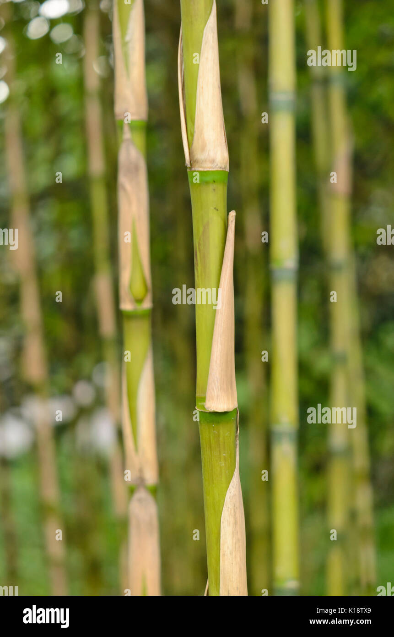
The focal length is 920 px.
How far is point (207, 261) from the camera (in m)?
0.660
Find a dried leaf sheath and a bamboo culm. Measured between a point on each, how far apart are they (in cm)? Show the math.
Dried leaf sheath: at (224, 338), depth ≈ 65.8 cm
Bamboo culm: at (35, 339), depth ≈ 137.6 cm
Offset across the image ≈ 26.1 cm
Depth offset = 137.6 − 65.8 = 71.8 cm
Straight-line distance = √(offset across the image² + depth offset²) = √(26.1² + 71.8²) = 76.4 cm
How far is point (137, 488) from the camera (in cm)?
81.5
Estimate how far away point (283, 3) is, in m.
0.790
